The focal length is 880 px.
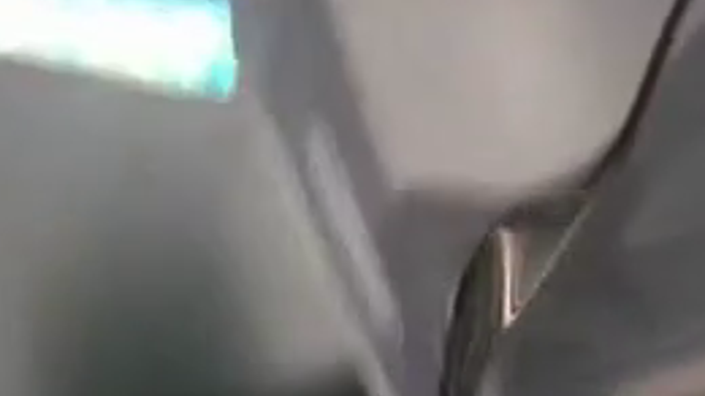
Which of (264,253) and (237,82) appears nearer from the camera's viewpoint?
(237,82)

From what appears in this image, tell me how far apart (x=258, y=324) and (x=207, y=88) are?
0.066 metres

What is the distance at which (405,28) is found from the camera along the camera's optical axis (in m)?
0.193

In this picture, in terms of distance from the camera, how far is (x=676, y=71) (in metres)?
0.210

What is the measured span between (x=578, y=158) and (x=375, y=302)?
0.063 metres

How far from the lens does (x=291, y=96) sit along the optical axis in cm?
19.7

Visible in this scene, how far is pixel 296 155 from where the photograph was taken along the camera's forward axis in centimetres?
20.5

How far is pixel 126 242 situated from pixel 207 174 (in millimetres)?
28

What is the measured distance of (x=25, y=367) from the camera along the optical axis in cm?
22.9

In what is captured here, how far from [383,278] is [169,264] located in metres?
0.054

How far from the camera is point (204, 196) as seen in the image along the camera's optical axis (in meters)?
0.211

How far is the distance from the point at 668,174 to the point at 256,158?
0.339 ft

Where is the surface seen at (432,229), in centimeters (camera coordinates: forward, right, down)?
(21.6, 2.0, 0.8)

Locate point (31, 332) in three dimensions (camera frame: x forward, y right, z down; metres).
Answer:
(0.224, -0.082, 0.035)

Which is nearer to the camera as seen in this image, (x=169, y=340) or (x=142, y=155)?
(x=142, y=155)

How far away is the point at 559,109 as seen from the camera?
20.9 centimetres

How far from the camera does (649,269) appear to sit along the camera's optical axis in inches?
9.01

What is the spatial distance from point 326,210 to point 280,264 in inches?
0.79

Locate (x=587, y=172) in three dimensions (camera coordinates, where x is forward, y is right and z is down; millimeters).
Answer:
(218, 58, -6)

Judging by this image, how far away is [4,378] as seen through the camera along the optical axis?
230 millimetres
